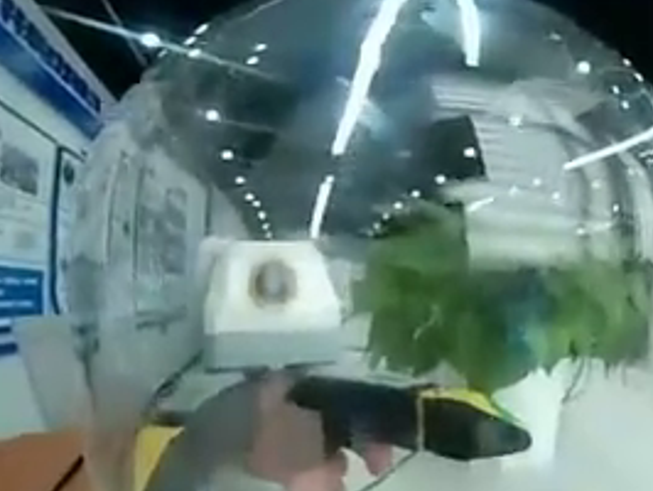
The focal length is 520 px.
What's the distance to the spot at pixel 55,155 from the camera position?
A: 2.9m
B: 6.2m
A
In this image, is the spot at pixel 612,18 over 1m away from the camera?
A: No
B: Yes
B
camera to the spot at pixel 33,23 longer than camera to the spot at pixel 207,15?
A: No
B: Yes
A
